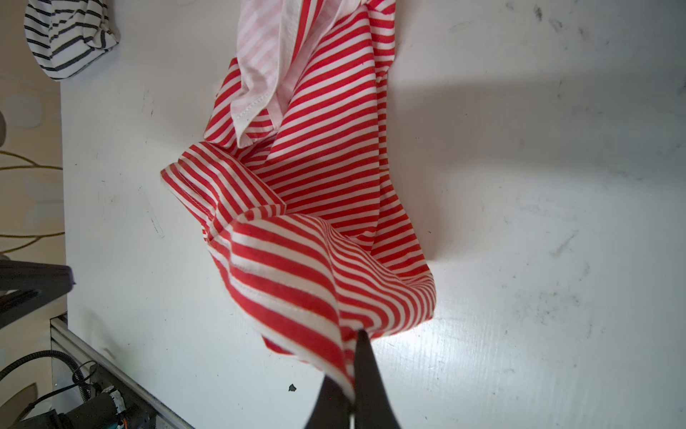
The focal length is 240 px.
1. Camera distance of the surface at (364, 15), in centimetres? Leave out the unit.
18.5
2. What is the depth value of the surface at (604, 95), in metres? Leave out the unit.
0.154
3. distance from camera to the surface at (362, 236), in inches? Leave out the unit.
7.8
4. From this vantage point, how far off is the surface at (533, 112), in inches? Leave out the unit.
6.7
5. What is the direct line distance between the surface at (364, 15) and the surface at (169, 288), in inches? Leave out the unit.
16.5
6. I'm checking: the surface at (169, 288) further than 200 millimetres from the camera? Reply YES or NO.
YES
